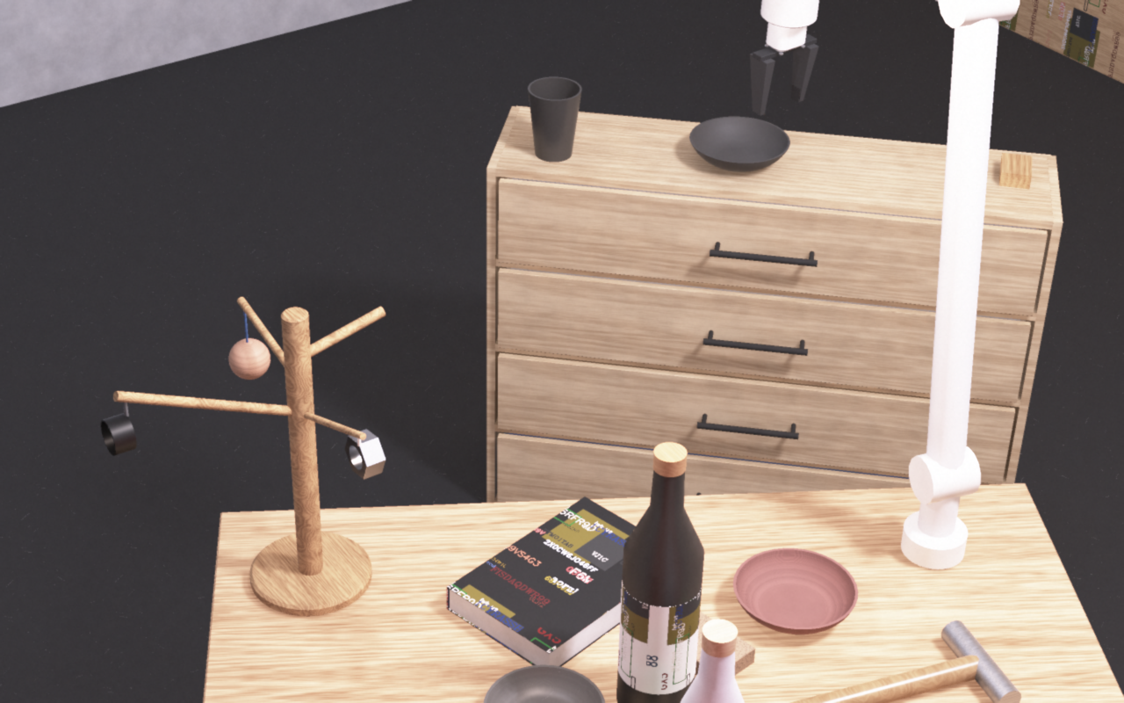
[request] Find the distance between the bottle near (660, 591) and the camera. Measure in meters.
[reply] Approximately 1.82 m
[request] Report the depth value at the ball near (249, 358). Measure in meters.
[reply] Approximately 2.03 m
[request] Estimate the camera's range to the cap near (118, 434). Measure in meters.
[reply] Approximately 1.83 m
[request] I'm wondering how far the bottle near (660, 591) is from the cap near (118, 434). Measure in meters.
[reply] Approximately 0.52 m
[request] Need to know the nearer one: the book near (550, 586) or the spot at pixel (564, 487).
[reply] The book near (550, 586)
